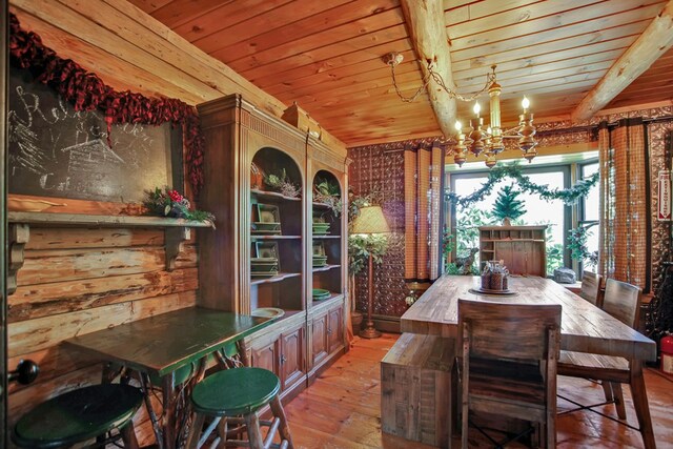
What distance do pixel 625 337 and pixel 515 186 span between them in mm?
2633

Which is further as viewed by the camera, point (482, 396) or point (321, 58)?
point (321, 58)

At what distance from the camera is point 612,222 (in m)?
3.18

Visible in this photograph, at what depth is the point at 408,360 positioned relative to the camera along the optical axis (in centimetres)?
202

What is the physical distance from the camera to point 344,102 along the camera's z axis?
313cm

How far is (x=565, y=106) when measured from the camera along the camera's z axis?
325 centimetres

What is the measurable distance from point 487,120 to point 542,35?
156cm

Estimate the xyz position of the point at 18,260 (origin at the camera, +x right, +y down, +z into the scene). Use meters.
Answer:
(-1.20, 0.13, 1.17)

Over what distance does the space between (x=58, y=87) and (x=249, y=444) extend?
1.78m

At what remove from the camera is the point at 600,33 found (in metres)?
2.03

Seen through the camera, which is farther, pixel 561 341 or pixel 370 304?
pixel 370 304

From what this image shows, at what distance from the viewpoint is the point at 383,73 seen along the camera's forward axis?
8.34 feet

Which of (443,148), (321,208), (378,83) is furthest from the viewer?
(443,148)

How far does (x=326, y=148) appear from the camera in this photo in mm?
3021

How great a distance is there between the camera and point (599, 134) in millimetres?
3266

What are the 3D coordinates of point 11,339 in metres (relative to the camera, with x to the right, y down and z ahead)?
(-1.33, 0.47, 1.26)

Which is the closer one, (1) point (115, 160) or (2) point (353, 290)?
(1) point (115, 160)

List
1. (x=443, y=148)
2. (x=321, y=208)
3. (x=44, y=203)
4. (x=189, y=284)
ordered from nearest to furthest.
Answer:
(x=44, y=203)
(x=189, y=284)
(x=321, y=208)
(x=443, y=148)

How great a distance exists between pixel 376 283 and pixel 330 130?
83.5 inches

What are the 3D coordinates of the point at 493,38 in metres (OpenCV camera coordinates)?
(1.06, -1.26, 2.09)

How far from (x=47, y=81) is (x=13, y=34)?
0.18 m

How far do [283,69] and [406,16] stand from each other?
1.08m

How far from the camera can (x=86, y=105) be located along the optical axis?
1474 millimetres
